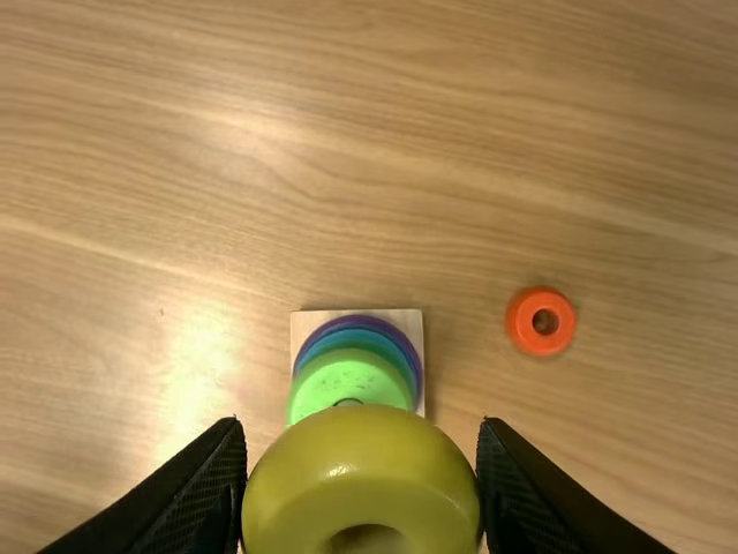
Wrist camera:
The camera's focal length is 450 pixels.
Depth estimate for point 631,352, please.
29.8 cm
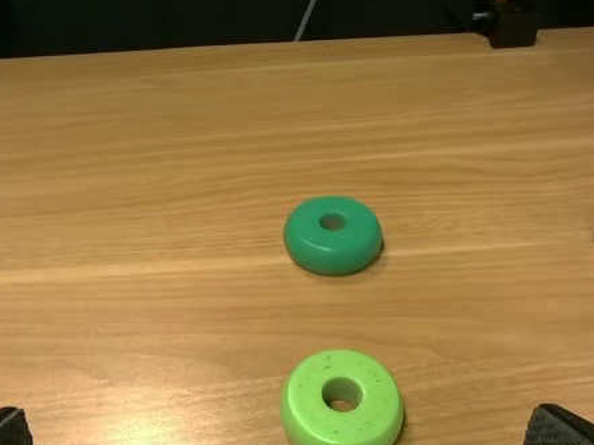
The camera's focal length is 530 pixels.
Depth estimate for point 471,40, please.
58.7 cm
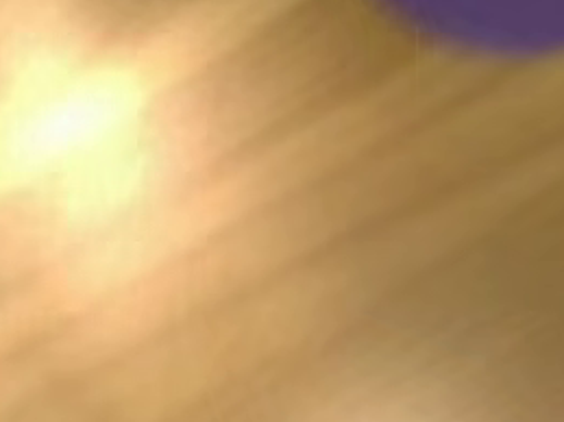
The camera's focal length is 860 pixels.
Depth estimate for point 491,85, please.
20.3 cm
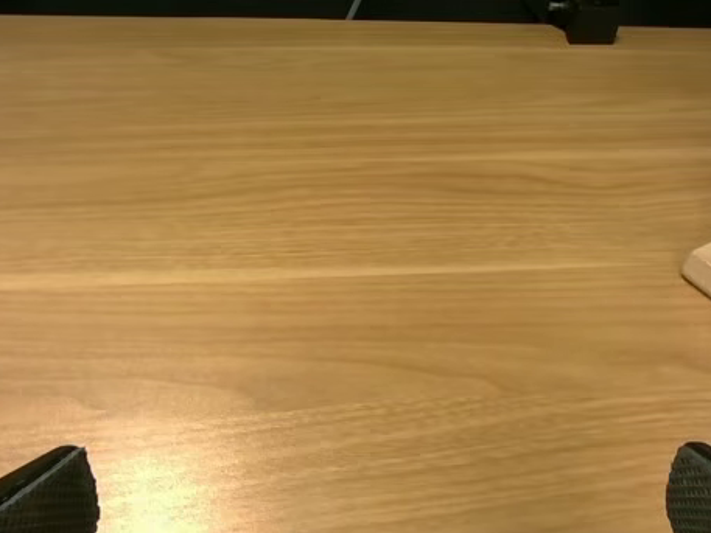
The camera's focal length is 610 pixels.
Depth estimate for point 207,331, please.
28.2 cm
